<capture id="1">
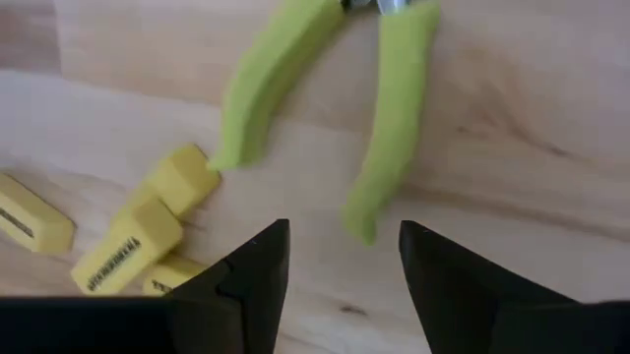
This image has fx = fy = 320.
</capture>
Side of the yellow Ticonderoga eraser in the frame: left.
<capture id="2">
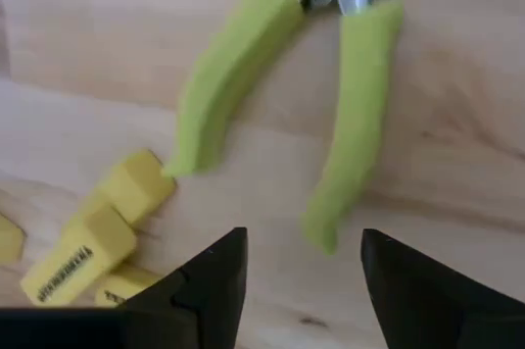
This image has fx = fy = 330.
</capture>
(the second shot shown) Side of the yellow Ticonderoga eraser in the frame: left.
